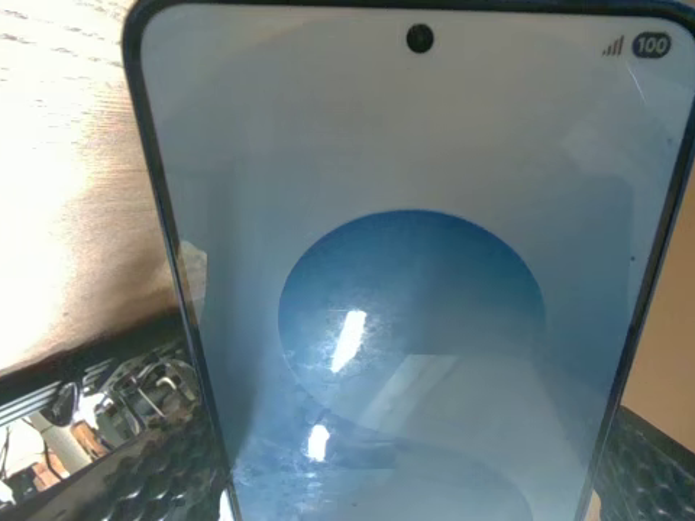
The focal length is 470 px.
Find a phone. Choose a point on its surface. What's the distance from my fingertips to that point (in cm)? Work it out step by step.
Where the fingertips would meet: pixel (414, 428), depth ≈ 9.5 cm
Phone: pixel (420, 157), depth ≈ 6.4 cm
Ahead = object depth - fingertip depth = 6.4 - 9.5 = -3.1 cm
Right of the fingertips ≈ 0.1 cm
Down from the fingertips ≈ -4.8 cm
Distance = √(ahead² + right² + down²) = √((-3.1)² + 0.1² + (-4.8)²) = 5.7 cm
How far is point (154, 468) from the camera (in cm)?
6.7
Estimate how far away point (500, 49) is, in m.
0.058
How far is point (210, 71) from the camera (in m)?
0.060
